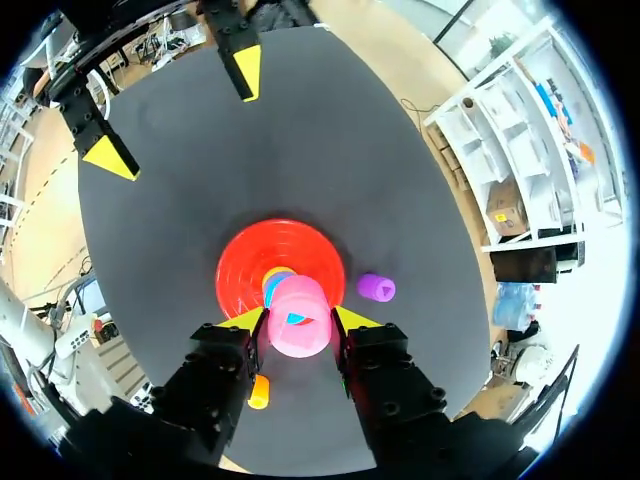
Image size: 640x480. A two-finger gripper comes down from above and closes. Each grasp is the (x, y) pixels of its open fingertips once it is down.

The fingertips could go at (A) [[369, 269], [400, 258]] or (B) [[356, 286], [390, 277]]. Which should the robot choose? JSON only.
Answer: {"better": "B", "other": "slips"}

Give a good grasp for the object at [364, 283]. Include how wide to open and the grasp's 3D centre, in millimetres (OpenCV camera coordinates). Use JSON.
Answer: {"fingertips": [[368, 305], [379, 268]], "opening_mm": 54, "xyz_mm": [94, 76, 283]}

